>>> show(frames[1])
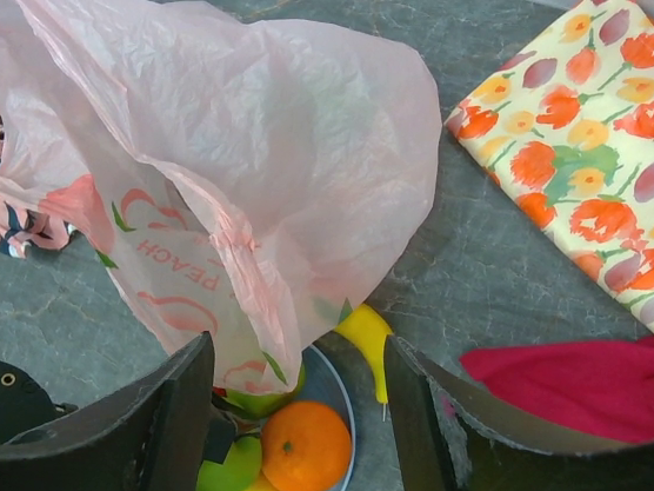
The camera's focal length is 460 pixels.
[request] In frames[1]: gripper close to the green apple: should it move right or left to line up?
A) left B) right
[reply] A
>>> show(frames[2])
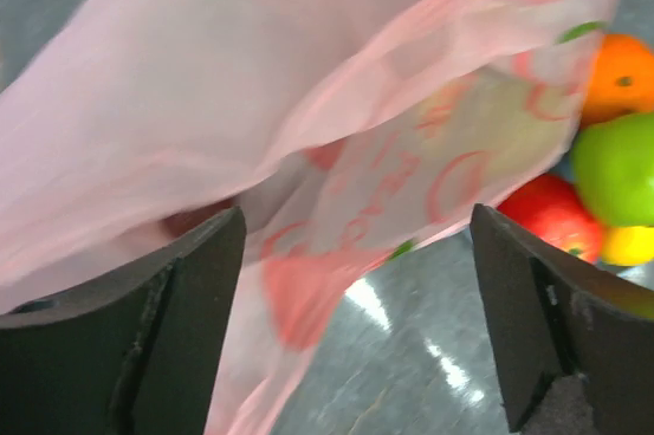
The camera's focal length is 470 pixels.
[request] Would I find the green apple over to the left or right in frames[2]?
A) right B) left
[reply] A
